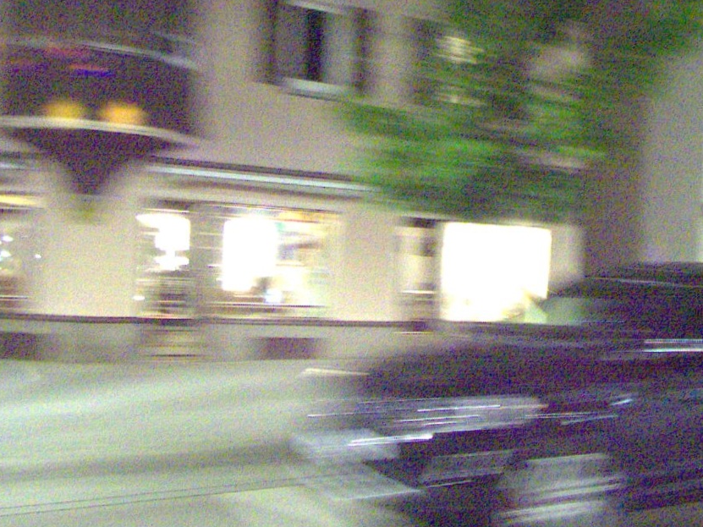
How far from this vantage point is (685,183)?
721 inches

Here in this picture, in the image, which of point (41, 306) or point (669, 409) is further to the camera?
point (41, 306)

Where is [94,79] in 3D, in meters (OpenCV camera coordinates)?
(-3.70, -2.54, 12.36)

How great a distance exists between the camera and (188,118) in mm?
13362

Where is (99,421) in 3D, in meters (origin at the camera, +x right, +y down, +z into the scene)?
(-2.24, 1.36, 7.51)

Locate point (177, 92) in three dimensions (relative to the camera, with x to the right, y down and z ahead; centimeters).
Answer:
(-269, -254, 1323)

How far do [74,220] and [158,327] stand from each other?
216 cm

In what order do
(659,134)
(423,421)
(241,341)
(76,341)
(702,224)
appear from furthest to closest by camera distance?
(659,134)
(702,224)
(241,341)
(76,341)
(423,421)

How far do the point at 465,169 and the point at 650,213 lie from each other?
13387mm

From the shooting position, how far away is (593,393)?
4.48 m

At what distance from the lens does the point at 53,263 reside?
1325 centimetres

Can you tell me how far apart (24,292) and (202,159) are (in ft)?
11.8

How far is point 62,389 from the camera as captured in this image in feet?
30.4

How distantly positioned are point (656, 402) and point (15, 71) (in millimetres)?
10875

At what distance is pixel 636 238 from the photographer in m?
19.7

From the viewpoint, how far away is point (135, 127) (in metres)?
12.7

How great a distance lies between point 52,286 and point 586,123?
8966 mm

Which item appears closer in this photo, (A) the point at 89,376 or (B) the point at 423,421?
(B) the point at 423,421

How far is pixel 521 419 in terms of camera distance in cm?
435

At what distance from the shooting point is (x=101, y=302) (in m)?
13.2

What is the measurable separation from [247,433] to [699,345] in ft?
12.9

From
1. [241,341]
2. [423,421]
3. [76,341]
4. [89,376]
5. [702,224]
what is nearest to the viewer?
[423,421]
